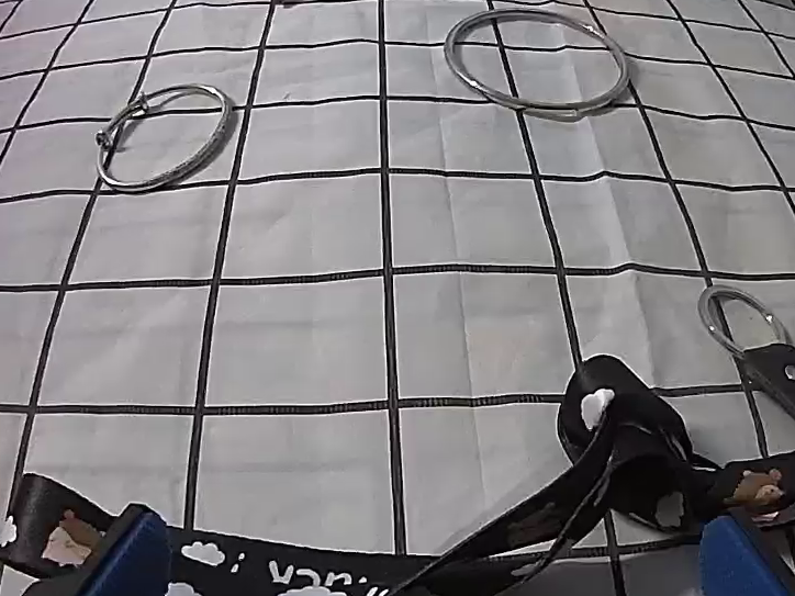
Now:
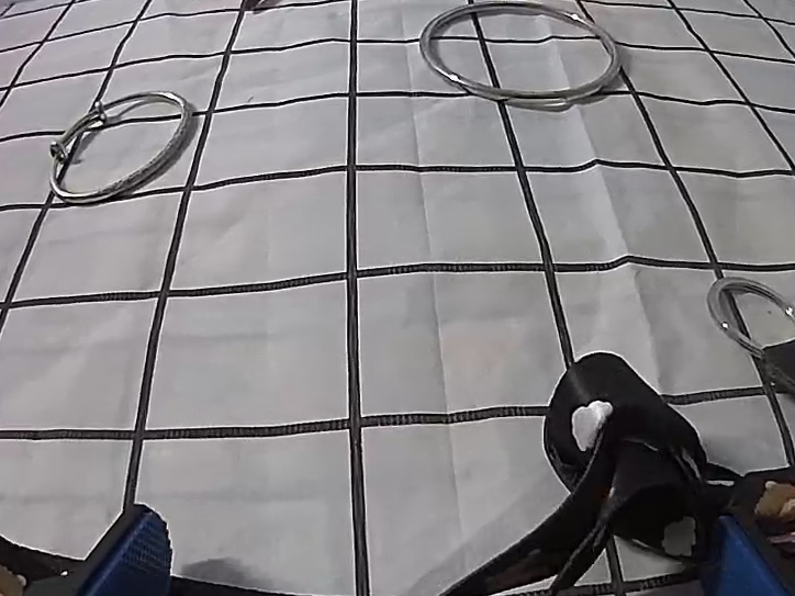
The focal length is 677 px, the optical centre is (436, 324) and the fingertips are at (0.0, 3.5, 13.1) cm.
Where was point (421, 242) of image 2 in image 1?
[449, 243]
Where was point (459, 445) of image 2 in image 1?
[483, 427]
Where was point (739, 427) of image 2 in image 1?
[720, 418]
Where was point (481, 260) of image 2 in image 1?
[501, 262]
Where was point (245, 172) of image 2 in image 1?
[287, 169]
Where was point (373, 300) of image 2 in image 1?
[408, 295]
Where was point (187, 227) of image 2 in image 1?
[234, 220]
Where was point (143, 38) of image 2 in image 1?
[178, 28]
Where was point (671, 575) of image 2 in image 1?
[660, 542]
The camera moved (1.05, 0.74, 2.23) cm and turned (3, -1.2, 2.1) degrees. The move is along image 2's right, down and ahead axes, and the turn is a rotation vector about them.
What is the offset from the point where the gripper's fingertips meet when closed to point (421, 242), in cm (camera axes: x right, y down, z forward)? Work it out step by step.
Same point in image 1: (449, 243)
Lens distortion: small
Without the rotation = (449, 243) rotated by (-3, 1.2, -2.1) degrees = (461, 278)
Disparity in x = 461 − 421 = 40 px
Pixels from centre = 461 − 436 = 25 px
Depth = (focal length × move right − pixels from centre × move ahead) / disparity = (677 × 1.05 − 25 × 2.23) / 40 = (710.85 − 55.75) / 40 = 655.1 / 40 = 16.4 cm
Right of the camera = (x − centre x) × depth / focal length = (421 − 436) × 16.4 / 677 = -0.4 cm
Down from the camera = (y − centre y) × depth / focal length = (242 − 324) × 16.4 / 677 = -2.0 cm
From the fingertips = (right, down, depth) − fingertips = (-0.4, -2.0, 16.4) − (0.0, 3.5, 13.1) = (-0.4, -5.5, 3.3) cm
If I closed now, would that point be between the fingertips? no
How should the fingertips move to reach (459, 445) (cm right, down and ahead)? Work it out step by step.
Same point in image 1: (483, 427)
Lens distortion: small
Without the rotation = (483, 427) rotated by (-3, 1.2, -2.1) degrees = (502, 462)
Disparity in x = 502 − 459 = 43 px
Pixels from centre = 502 − 436 = 66 px
Depth = (focal length × move right − pixels from centre × move ahead) / disparity = (677 × 1.05 − 66 × 2.23) / 43 = (710.85 − 147.18) / 43 = 563.67 / 43 = 13.1 cm
Right of the camera = (x − centre x) × depth / focal length = (459 − 436) × 13.1 / 677 = 0.4 cm
Down from the camera = (y − centre y) × depth / focal length = (445 − 324) × 13.1 / 677 = 2.3 cm
From the fingertips = (right, down, depth) − fingertips = (0.4, 2.3, 13.1) − (0.0, 3.5, 13.1) = (0.4, -1.2, 0.0) cm
If I closed now, would that point be between the fingertips? maybe
